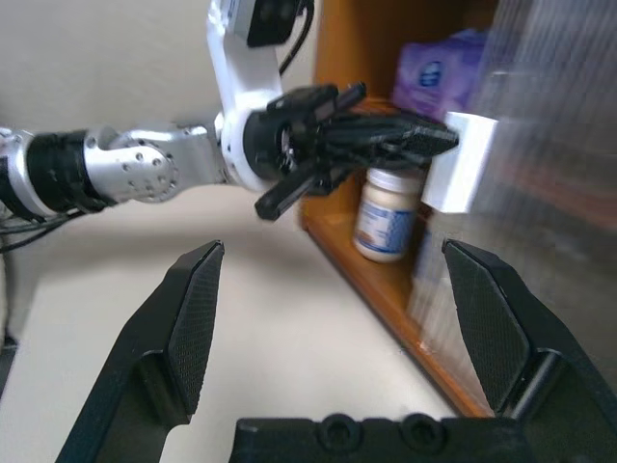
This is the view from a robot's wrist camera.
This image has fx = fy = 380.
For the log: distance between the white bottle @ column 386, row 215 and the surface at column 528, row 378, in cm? about 29.4 centimeters
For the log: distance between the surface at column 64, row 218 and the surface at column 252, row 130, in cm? about 19.6 centimeters
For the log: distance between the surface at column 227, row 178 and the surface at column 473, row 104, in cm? about 17.6 centimeters
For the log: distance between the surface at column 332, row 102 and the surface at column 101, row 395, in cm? about 20.9 centimeters
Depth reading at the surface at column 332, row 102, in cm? about 23.4 centimeters
